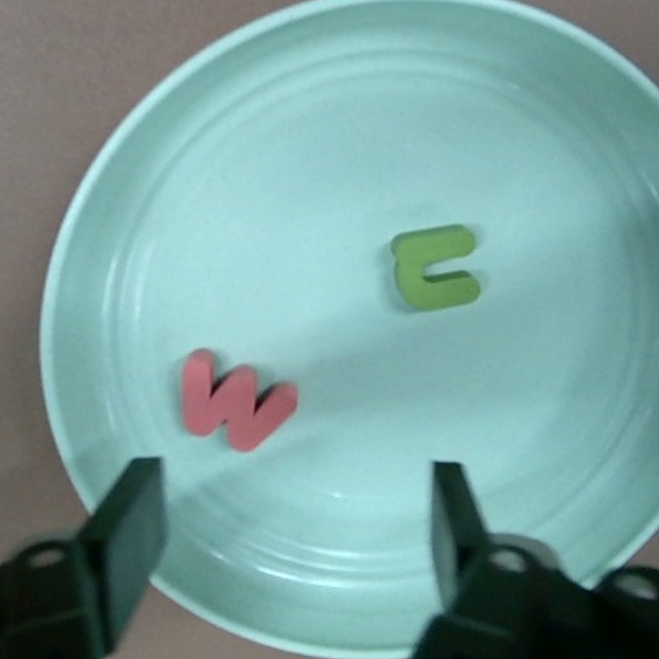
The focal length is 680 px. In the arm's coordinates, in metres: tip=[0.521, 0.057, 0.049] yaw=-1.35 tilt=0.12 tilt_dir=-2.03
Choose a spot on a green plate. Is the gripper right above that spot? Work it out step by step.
Green plate: at (607, 139)
Going straight down, the gripper lands at: (294, 409)
Offset right in the image ≈ 0.092 m
Offset up in the image ≈ 0.082 m
Image right, in the arm's axes = (cos(yaw), sin(yaw)) = (cos(-1.35), sin(-1.35)) = (0.219, -0.976)
Image up, in the arm's axes = (-sin(yaw), cos(yaw)) = (0.976, 0.219)
Move = offset right · image right + offset up · image up = 0.092 · (0.219, -0.976) + 0.082 · (0.976, 0.219) = (0.100, -0.072) m
Goal = tip + move = (0.521, 0.057) + (0.100, -0.072) = (0.621, -0.015) m
Length of the move = √(0.100² + (-0.072)²) = 0.123 m
Lined up (within 0.02 m)? 0.123 ≥ 0.02, so no
